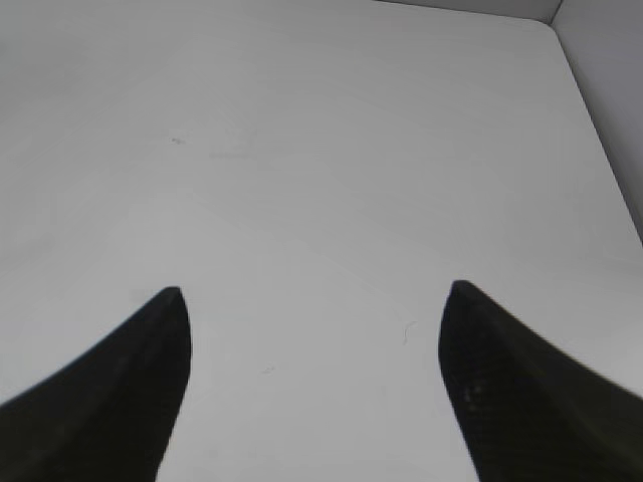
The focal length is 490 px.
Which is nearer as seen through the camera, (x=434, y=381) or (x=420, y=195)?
(x=434, y=381)

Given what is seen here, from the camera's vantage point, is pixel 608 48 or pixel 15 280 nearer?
pixel 15 280

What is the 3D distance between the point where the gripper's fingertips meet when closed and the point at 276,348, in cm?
22.4

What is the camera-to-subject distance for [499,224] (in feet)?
1.369

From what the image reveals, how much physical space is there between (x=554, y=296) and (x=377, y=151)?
0.193 metres

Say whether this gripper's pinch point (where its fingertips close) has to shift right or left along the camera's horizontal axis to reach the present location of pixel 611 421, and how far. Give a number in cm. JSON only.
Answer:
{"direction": "right", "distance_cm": 4.0}

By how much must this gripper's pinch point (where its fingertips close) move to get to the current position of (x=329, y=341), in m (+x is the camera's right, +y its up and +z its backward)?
(0.005, -0.057, -0.220)

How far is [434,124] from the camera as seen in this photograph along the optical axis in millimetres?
487

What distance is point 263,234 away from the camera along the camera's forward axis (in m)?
0.390

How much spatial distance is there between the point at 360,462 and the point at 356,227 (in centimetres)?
17.5

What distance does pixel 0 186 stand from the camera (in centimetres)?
39.6

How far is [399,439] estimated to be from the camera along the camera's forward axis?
30.7cm

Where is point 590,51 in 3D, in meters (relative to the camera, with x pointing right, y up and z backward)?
(0.289, 0.186, -0.540)

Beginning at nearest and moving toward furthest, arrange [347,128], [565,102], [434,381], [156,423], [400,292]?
[156,423] → [434,381] → [400,292] → [347,128] → [565,102]

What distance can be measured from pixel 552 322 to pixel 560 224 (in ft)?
0.322

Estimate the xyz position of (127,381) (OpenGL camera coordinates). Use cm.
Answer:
(-3.3, -2.7, -8.4)

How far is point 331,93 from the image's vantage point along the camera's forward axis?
1.643 ft

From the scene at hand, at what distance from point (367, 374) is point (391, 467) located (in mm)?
57

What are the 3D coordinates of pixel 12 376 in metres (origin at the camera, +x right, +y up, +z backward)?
(-0.194, -0.096, -0.309)

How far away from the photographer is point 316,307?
35.6cm

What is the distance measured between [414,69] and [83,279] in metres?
0.386

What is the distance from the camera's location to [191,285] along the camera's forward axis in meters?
0.358

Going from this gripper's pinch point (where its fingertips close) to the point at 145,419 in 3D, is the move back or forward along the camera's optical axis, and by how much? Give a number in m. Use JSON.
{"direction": "back", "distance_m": 0.029}

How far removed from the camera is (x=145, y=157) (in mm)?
428

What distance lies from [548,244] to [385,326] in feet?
0.534

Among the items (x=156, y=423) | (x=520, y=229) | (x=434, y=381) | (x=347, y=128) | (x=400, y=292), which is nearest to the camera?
(x=156, y=423)
